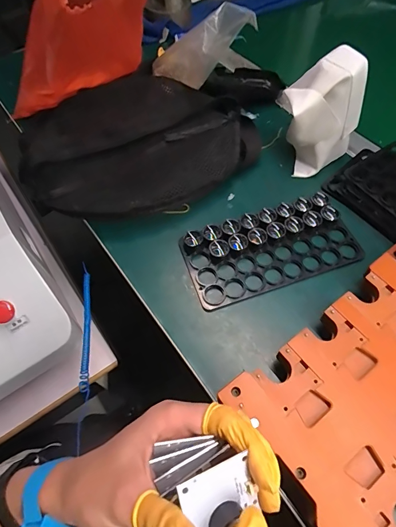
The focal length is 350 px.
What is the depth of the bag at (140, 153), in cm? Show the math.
Edge pixels: (25, 188), (240, 110)
Real size ≈ 31.5 cm
Size in the image = √((240 − 25)² + (188 − 110)²) = 229 px
Distance from the camera = focal length × real size / size in the image = 350 × 31.5 / 229 = 48.1 cm
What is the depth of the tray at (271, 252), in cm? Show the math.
Edge pixels: (189, 275), (342, 222)
Real size ≈ 18.7 cm
Size in the image = √((342 − 189)² + (275 − 222)²) = 162 px
Distance from the camera = focal length × real size / size in the image = 350 × 18.7 / 162 = 40.4 cm
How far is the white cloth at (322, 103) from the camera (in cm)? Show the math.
Edge pixels: (347, 45), (292, 176)
Real size ≈ 17.9 cm
Size in the image = √((347 − 292)² + (176 − 45)²) = 142 px
Distance from the camera = focal length × real size / size in the image = 350 × 17.9 / 142 = 44.1 cm
